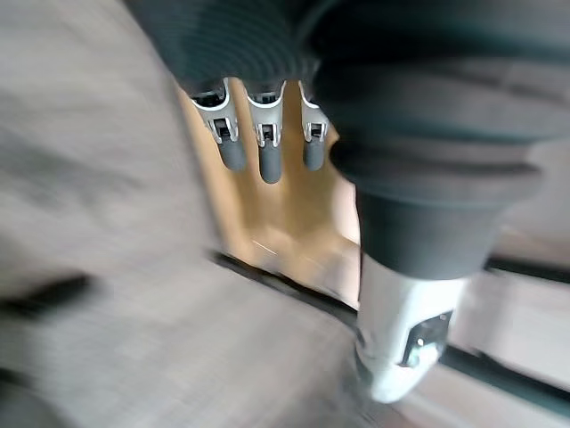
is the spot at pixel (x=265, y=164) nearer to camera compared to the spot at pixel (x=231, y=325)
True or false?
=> True
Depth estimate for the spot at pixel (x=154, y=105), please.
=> Approx. 22.8 inches
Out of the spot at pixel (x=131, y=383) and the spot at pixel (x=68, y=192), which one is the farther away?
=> The spot at pixel (x=131, y=383)
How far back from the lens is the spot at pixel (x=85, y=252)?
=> Approx. 20.3 inches
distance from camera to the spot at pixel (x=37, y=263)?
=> Approx. 18.4 inches
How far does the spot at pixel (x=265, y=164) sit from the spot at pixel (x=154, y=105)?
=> Approx. 21.7 inches
